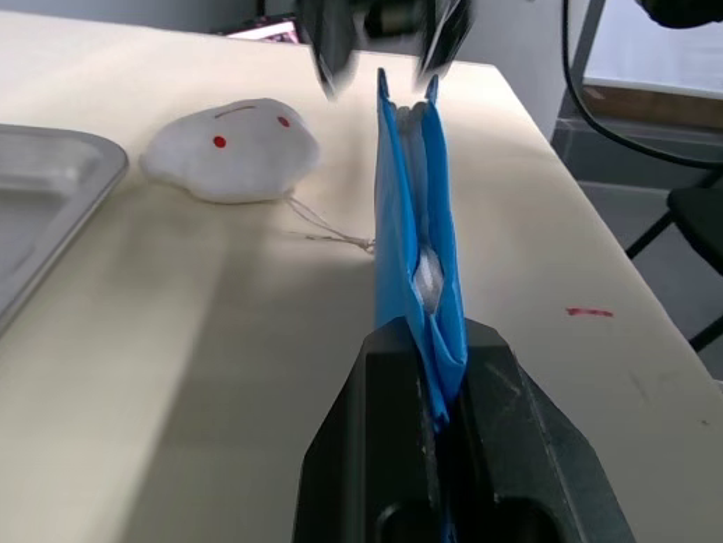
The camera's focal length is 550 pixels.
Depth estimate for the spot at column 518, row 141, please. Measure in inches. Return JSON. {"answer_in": 16.6}
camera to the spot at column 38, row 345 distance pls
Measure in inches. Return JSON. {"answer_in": 7.7}
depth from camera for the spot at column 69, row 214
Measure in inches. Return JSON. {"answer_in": 9.6}
